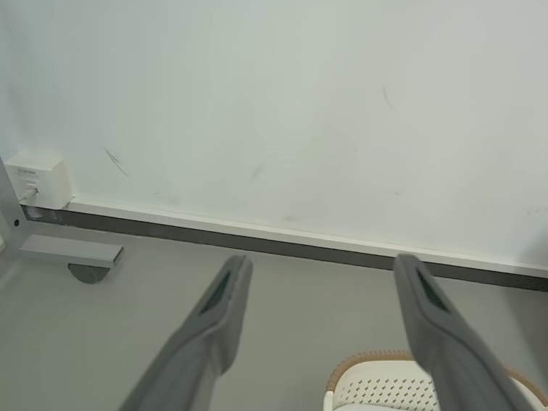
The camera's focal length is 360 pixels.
shallower of pixel (168, 28) and pixel (145, 127):
pixel (168, 28)
pixel (312, 113) camera distance:
24.2 inches
pixel (209, 134) depth:
26.1 inches
Distance (pixel (84, 80), pixel (209, 134)):
8.5 inches
camera-to-pixel (416, 125) distance:
23.5 inches
